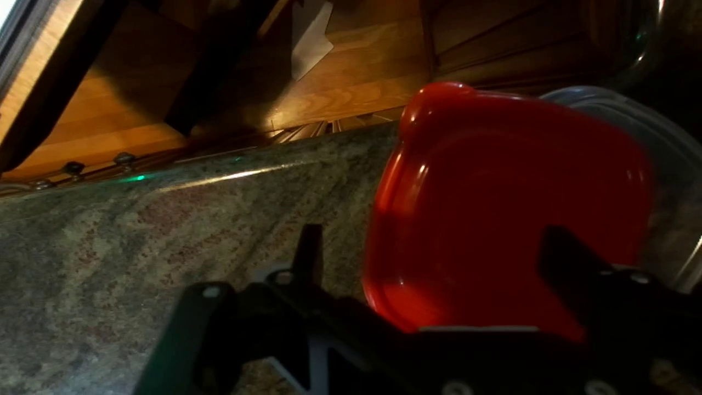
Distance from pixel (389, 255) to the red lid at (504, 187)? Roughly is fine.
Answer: Around 8cm.
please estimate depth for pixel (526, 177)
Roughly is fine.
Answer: Around 24cm.
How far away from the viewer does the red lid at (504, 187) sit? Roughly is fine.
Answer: Around 24cm.
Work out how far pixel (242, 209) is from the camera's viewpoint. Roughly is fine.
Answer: Around 32cm.
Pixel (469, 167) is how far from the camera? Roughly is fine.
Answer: Around 24cm.
